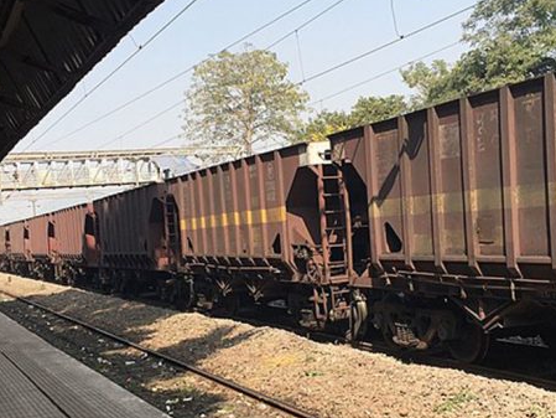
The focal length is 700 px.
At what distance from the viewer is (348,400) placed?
7.72m

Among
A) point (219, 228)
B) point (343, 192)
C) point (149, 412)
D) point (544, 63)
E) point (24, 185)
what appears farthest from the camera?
point (24, 185)

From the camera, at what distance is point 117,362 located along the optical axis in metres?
11.6

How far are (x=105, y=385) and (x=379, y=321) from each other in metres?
3.91

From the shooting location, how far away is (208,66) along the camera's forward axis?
44627 mm

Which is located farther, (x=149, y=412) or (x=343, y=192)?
(x=343, y=192)

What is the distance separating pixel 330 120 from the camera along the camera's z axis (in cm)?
3759

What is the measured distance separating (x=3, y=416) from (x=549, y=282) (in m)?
5.60

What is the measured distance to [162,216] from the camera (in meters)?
18.3

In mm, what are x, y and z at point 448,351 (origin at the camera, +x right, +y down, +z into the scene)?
(2228, 1853, 9136)

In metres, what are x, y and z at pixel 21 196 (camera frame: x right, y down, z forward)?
(-20.76, -1.02, 56.67)

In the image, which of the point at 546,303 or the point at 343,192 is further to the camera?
the point at 343,192

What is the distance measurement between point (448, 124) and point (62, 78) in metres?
5.16

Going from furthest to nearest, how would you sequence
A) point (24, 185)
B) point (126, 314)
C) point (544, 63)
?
point (24, 185), point (544, 63), point (126, 314)

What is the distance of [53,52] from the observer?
8875 mm

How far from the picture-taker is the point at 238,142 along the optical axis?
1808 inches

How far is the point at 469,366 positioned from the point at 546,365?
990 mm

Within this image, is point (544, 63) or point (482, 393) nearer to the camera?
point (482, 393)

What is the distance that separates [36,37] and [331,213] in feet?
16.5

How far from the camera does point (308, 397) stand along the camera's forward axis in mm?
8107

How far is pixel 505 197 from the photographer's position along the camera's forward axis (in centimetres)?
742

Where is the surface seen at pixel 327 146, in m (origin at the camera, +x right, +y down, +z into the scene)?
(0.77, -0.96, 10.76)

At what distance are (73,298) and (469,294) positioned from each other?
18051 mm
